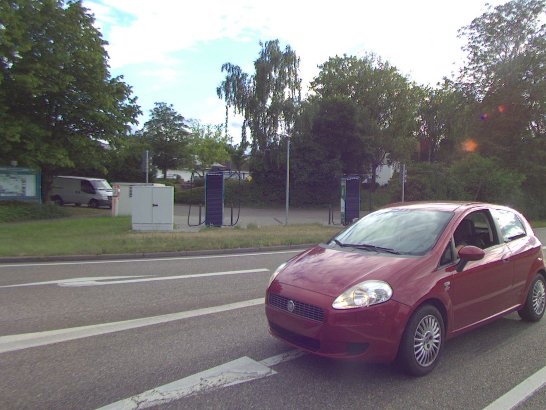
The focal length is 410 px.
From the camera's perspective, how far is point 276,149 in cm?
3485

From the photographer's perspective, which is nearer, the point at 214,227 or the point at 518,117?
the point at 214,227

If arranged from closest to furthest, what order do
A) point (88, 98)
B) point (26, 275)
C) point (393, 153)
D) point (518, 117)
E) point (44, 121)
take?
point (26, 275) < point (88, 98) < point (44, 121) < point (518, 117) < point (393, 153)

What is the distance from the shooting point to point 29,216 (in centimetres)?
1973

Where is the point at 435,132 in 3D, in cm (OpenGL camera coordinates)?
(2150, 916, -5270)

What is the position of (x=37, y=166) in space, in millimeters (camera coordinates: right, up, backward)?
(-12868, 2050, -23393)

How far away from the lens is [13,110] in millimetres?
21673

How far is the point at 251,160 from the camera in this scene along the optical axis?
3602 centimetres

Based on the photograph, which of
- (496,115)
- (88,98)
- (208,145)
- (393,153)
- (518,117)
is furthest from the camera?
(208,145)

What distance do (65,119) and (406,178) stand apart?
19.8m

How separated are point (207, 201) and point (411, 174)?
13206 millimetres

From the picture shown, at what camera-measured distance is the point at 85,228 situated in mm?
15340

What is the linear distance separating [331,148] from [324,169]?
2.51 metres

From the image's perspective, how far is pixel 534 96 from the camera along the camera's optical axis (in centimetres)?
2909

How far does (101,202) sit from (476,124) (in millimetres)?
30946

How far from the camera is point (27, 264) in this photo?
8942 millimetres

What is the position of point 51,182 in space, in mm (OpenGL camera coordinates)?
(-15050, 1532, -29069)

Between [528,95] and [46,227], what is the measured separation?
30.6m

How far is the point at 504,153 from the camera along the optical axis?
109 ft

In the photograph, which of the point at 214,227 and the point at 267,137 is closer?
the point at 214,227

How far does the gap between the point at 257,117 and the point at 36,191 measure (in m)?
18.6

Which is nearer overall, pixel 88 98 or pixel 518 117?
pixel 88 98

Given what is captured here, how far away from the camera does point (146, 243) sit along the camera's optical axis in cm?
1153
